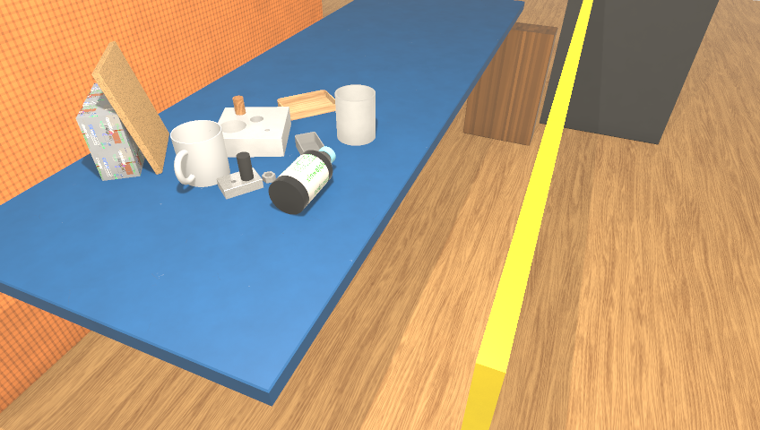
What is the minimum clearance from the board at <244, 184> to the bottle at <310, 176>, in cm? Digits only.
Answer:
4.5
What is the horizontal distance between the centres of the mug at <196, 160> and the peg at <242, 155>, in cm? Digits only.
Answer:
8.5
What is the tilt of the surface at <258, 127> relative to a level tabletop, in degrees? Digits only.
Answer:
0
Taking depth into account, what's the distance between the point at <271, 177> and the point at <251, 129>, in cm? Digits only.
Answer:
12.8
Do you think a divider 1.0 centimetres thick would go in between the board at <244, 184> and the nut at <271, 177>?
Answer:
nope
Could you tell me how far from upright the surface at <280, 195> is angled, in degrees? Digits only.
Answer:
0
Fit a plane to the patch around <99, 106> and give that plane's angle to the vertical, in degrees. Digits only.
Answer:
90
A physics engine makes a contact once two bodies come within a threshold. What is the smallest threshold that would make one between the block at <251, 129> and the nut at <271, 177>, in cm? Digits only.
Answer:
6.3
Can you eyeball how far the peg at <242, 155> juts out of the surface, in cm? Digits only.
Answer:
4.2
